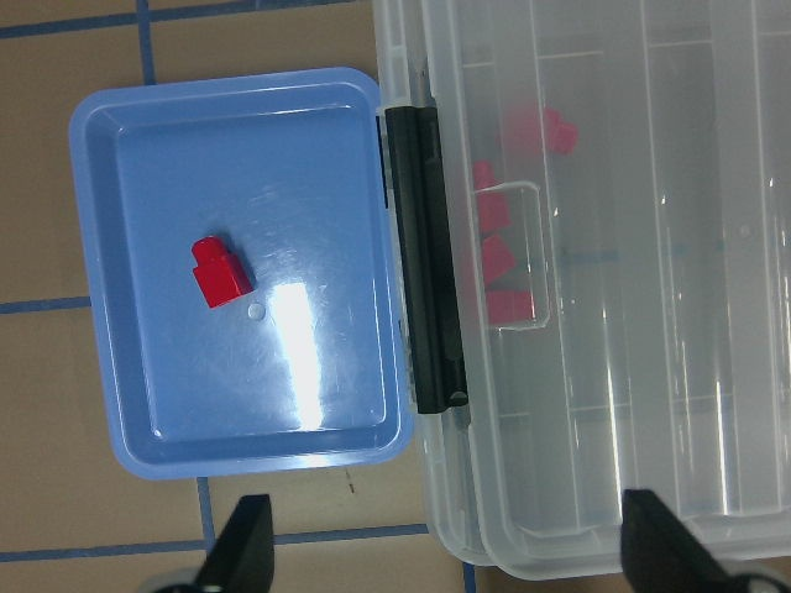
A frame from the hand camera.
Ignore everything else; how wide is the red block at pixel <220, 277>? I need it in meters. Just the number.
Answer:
0.038
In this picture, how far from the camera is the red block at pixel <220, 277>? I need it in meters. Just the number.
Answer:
0.481
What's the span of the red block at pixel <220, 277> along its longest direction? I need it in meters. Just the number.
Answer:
0.058
